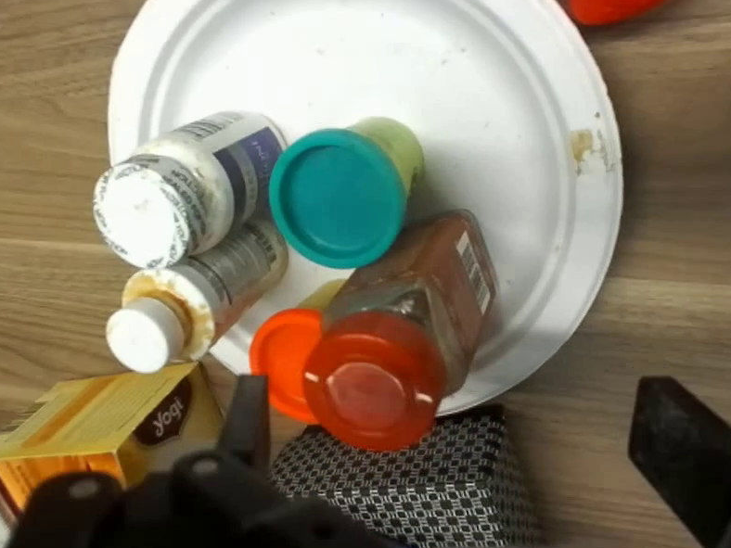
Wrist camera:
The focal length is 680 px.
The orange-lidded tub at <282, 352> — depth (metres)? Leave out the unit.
0.282
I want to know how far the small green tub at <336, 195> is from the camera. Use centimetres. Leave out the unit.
24.4
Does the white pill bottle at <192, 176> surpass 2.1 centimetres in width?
yes
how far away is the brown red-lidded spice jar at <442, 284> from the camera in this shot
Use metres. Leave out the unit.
0.230
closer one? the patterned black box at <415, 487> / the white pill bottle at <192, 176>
white pill bottle
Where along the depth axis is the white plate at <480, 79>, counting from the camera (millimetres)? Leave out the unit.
256
